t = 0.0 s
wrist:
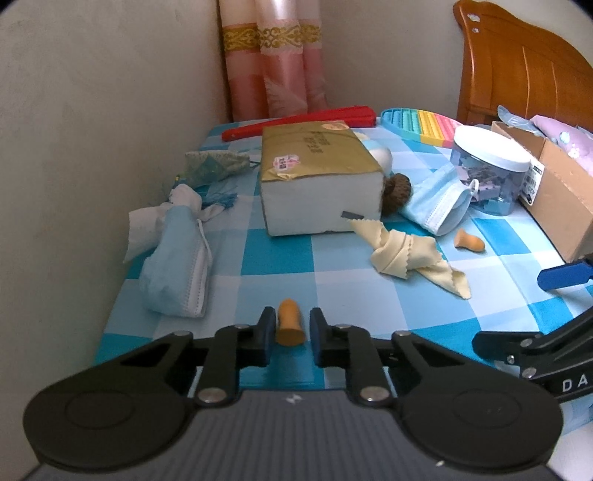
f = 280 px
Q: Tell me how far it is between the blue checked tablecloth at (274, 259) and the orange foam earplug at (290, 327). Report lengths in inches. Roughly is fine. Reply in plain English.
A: The estimated distance from the orange foam earplug at (290, 327) to the blue checked tablecloth at (274, 259) is 3 inches.
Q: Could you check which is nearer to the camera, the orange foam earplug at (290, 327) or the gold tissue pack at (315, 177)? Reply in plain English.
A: Of the two, the orange foam earplug at (290, 327) and the gold tissue pack at (315, 177), the one nearest the camera is the orange foam earplug.
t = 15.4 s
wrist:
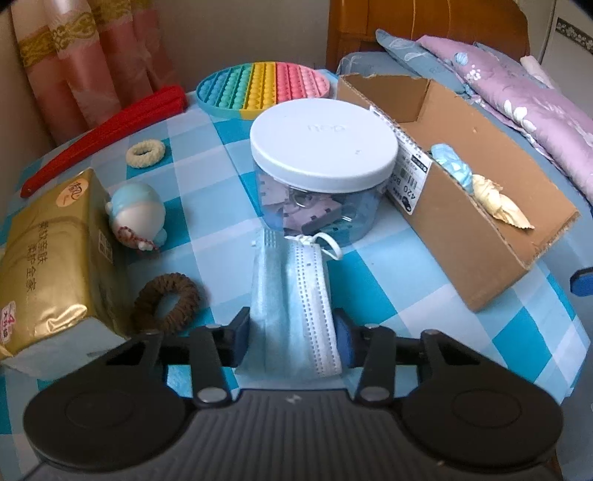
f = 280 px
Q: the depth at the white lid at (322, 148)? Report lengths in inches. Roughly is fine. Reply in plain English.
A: The white lid at (322, 148) lies at roughly 6 inches from the camera.
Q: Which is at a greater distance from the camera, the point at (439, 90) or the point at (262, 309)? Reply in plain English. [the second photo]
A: Ranking the point at (439, 90) and the point at (262, 309) by depth, the farther comes out as the point at (439, 90).
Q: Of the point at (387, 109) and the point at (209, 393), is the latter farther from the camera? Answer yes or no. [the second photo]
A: no
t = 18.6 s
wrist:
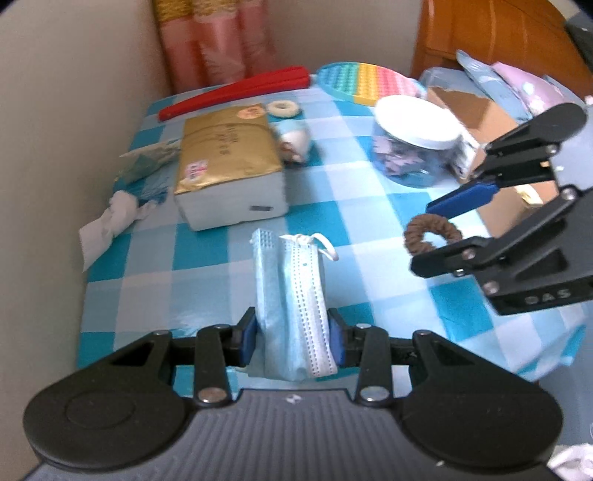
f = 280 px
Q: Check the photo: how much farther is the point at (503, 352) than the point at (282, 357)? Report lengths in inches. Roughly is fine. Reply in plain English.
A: The distance from the camera to the point at (503, 352) exceeds that to the point at (282, 357) by 2 inches.
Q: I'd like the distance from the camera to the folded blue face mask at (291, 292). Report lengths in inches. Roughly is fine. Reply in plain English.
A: In this image, the depth of the folded blue face mask at (291, 292) is roughly 5 inches.
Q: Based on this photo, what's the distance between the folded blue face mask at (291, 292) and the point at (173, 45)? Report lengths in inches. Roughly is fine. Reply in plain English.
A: The straight-line distance between the folded blue face mask at (291, 292) and the point at (173, 45) is 26 inches.
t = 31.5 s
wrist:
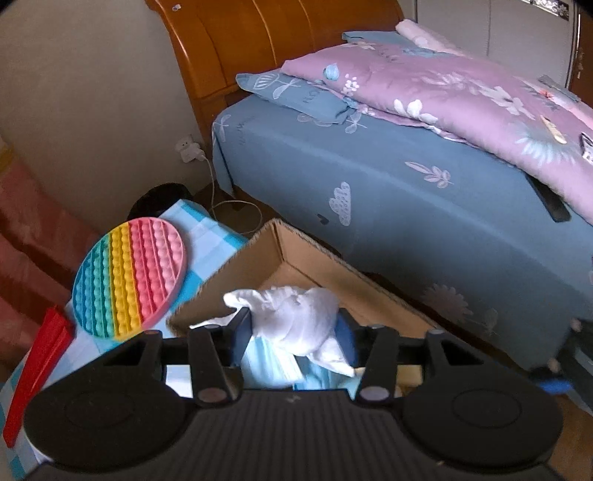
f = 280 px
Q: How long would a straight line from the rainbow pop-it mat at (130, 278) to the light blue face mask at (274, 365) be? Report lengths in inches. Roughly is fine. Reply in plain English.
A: The light blue face mask at (274, 365) lies at a distance from the rainbow pop-it mat at (130, 278) of about 9 inches.
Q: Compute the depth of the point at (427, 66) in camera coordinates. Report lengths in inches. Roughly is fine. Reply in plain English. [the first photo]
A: The distance from the camera to the point at (427, 66) is 37 inches.
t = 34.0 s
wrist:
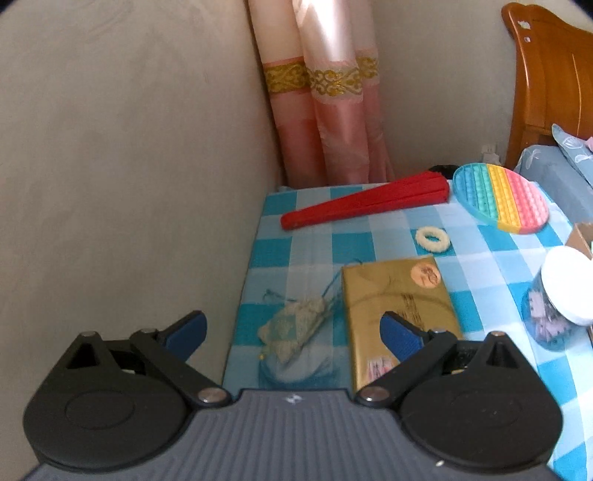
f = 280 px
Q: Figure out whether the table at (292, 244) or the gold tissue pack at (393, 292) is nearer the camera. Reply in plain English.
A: Measured from the camera, the closer of the gold tissue pack at (393, 292) and the table at (292, 244) is the gold tissue pack.
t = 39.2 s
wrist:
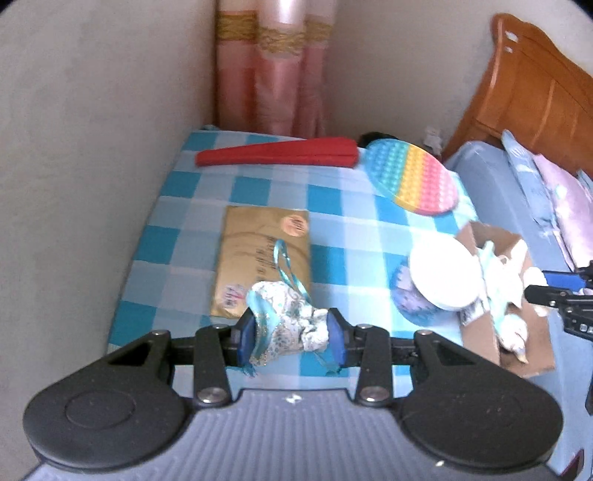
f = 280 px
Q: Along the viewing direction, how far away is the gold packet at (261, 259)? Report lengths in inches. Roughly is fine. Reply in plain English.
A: The gold packet at (261, 259) has a depth from the camera of 10 inches.
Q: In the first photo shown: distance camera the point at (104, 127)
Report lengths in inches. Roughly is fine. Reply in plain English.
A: Relative to the camera, the point at (104, 127) sits at a depth of 7 inches.
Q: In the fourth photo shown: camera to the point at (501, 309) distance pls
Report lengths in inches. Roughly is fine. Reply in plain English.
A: The point at (501, 309) is at a depth of 20 inches.
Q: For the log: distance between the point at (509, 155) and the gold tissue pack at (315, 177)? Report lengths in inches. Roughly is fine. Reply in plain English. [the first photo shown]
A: The gold tissue pack at (315, 177) lies at a distance from the point at (509, 155) of about 8 inches.
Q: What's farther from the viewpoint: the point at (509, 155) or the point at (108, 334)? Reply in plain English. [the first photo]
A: Out of the point at (509, 155) and the point at (108, 334), the one further from the camera is the point at (509, 155).
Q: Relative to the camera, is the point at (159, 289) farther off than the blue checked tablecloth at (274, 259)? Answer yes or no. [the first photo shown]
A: no
